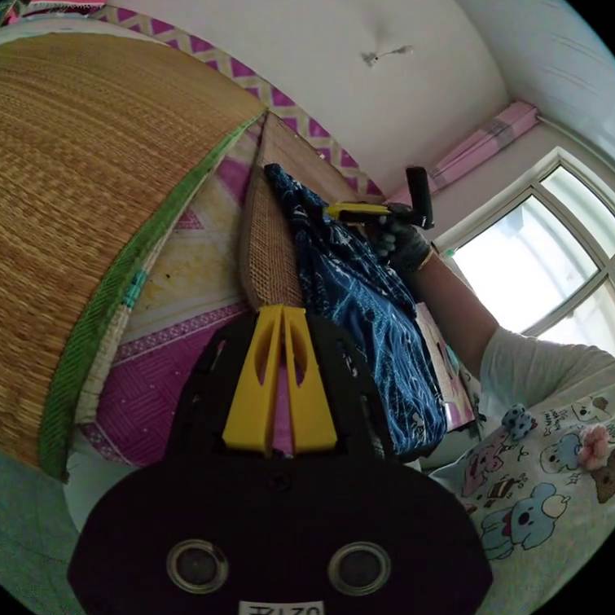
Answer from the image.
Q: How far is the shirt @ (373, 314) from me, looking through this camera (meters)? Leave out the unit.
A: 0.400
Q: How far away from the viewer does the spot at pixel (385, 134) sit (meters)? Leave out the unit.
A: 1.654
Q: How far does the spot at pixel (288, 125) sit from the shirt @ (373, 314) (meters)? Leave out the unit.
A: 1.853
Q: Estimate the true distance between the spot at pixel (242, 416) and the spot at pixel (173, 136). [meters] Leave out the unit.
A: 0.356
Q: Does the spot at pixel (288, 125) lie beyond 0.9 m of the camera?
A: Yep
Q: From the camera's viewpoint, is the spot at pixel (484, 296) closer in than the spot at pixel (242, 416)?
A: Nope
